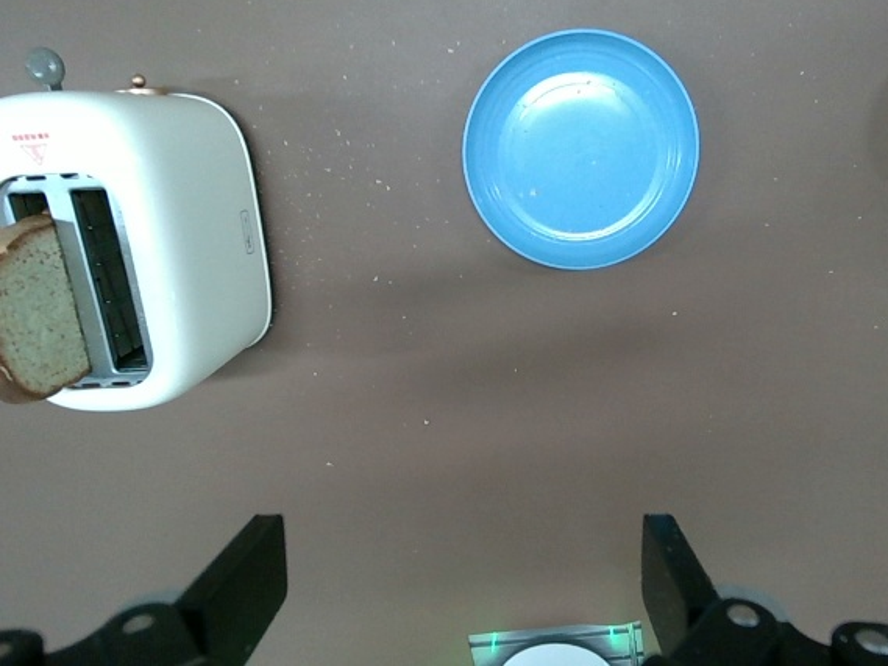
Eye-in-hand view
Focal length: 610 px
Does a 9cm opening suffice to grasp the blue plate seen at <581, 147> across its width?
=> no
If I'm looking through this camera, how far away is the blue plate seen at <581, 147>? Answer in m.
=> 0.524m
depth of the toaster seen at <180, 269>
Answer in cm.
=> 41.9cm
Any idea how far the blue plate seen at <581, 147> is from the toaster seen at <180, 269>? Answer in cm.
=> 33.0cm
